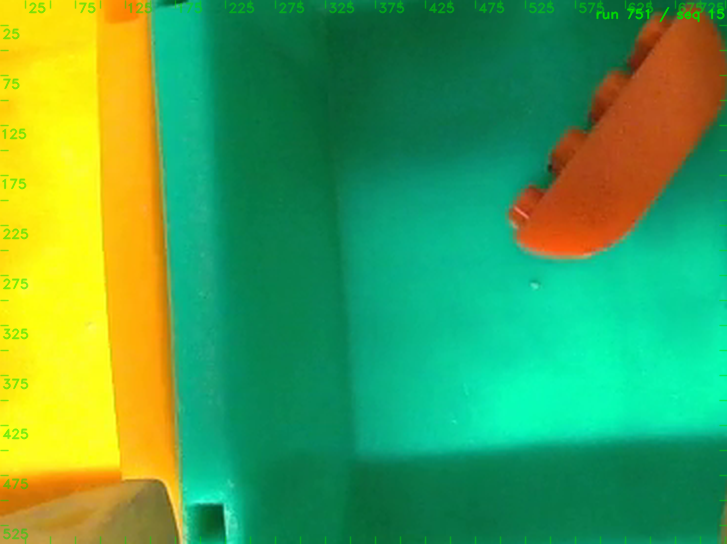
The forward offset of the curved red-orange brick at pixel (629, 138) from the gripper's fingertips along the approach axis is 8.4 centimeters.
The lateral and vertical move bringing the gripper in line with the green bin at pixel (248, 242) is 3.5 centimeters left and 1.0 centimeters up.
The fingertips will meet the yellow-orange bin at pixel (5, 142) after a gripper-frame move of 12.3 centimeters left, 0.0 centimeters up and 13.6 centimeters forward.
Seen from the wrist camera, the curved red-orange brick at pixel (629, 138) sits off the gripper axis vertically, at 1.9 centimeters up.
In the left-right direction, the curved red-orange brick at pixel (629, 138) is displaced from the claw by 3.9 centimeters right.
